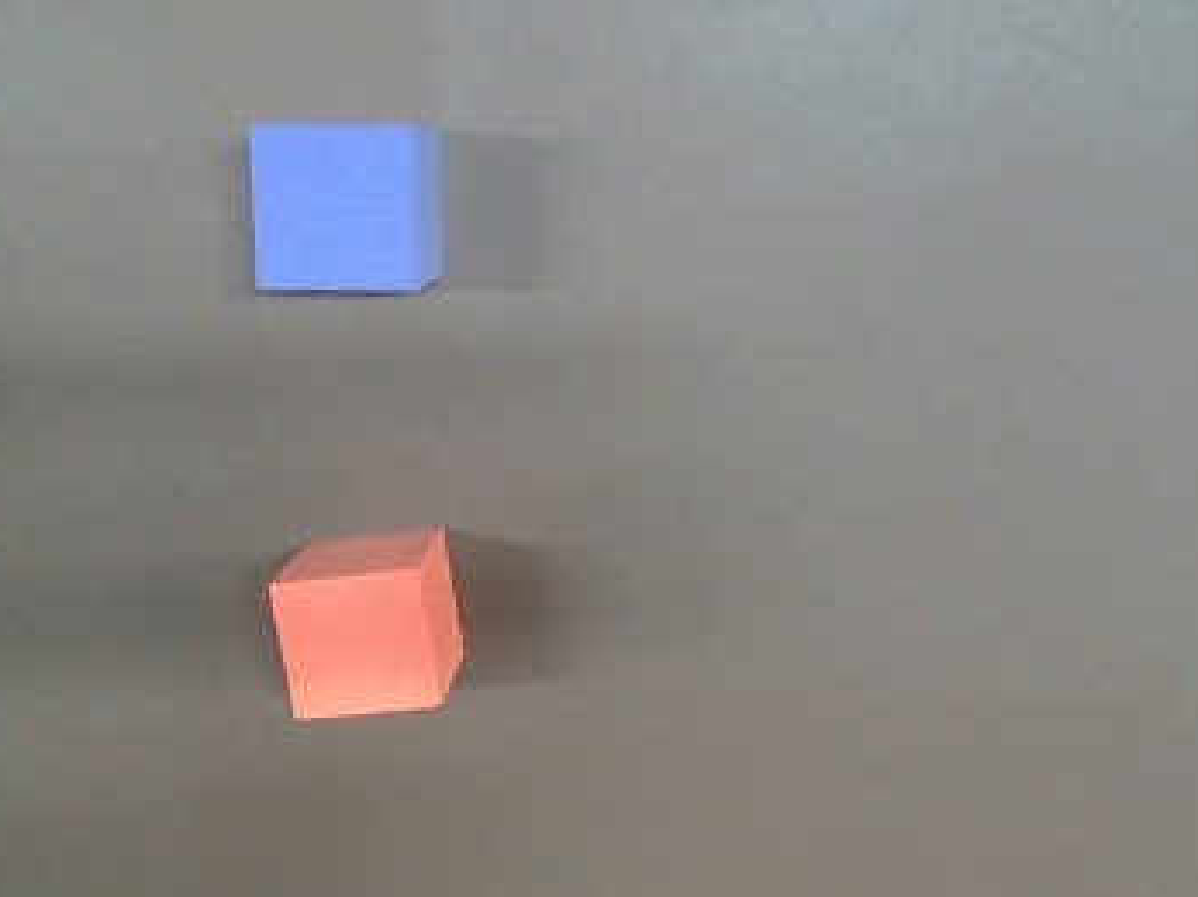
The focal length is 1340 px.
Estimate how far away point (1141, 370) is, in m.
0.573
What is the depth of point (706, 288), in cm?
56.8
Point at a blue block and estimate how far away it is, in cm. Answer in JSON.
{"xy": [346, 198], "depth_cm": 50.6}
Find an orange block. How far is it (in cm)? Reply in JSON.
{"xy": [371, 629], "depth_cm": 55.6}
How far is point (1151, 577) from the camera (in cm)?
60.0
